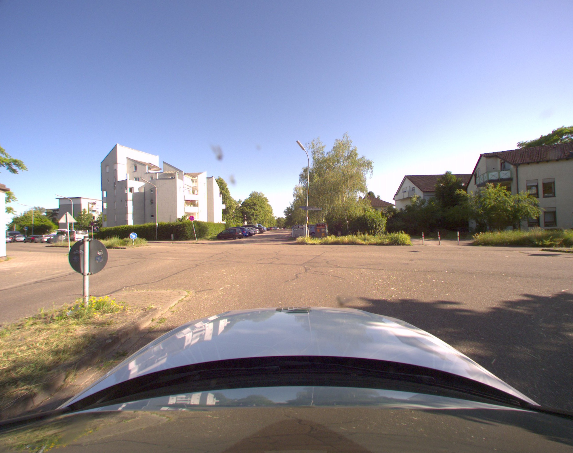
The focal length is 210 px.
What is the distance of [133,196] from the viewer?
4487 centimetres

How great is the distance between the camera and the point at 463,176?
40390 mm

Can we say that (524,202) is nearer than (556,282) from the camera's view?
No

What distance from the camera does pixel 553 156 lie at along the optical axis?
68.1 ft

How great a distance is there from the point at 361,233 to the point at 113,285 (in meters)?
21.3

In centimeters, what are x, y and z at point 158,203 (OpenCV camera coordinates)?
(-2706, -441, 4392)

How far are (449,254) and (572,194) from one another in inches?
850

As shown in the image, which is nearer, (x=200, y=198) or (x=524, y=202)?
(x=524, y=202)

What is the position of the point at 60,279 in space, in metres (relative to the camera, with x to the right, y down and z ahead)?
(-8.08, 1.89, 7.52)

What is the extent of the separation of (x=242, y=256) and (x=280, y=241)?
11823 mm

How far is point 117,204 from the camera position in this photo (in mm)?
45077

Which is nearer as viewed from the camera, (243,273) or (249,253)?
(243,273)

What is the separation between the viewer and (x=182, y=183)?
4671 cm

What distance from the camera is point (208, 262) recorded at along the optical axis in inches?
397

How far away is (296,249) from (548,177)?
84.7 ft

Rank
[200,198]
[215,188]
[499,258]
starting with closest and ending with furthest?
1. [499,258]
2. [200,198]
3. [215,188]

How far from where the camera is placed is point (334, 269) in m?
7.41

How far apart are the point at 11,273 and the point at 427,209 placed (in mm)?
30442

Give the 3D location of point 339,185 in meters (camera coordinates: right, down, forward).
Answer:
(5.02, -3.97, 21.93)

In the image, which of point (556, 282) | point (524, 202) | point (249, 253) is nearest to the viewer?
point (556, 282)

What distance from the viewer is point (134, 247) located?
2004 cm

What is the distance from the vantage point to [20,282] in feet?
24.3

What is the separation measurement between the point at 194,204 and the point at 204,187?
8.93 metres
